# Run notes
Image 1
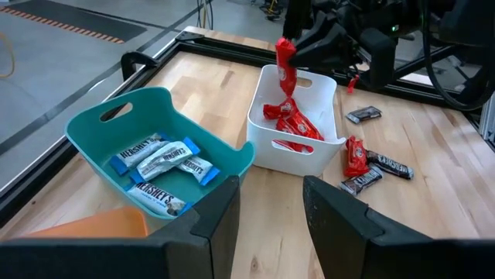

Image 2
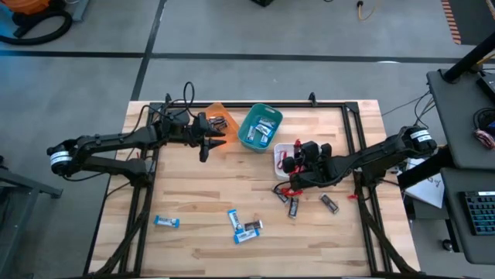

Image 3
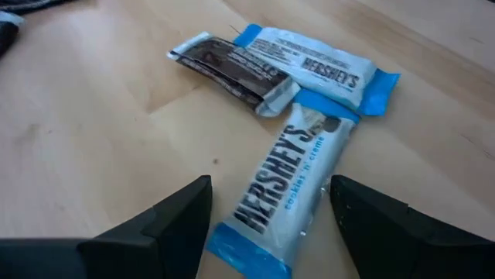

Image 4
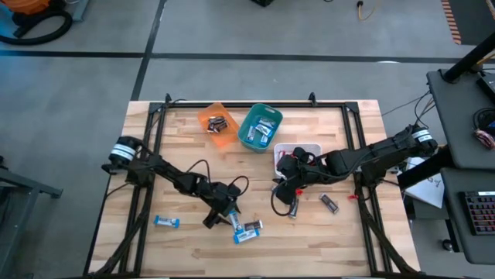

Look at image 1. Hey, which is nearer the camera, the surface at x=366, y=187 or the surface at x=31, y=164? the surface at x=31, y=164
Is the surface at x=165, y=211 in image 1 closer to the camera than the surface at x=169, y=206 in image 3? no
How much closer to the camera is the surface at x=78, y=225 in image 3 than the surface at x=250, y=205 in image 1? 22.7 centimetres
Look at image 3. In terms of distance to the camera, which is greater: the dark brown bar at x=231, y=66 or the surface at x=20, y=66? the surface at x=20, y=66
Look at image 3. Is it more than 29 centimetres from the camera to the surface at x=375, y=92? no
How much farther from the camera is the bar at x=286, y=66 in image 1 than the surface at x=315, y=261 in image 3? 24.1 centimetres
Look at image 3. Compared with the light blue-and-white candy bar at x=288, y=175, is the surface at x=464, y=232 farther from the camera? no
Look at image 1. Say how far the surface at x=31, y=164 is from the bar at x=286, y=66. 35.0 centimetres
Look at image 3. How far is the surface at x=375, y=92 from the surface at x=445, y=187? 5.3 centimetres
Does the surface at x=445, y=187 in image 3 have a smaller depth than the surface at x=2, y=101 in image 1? yes
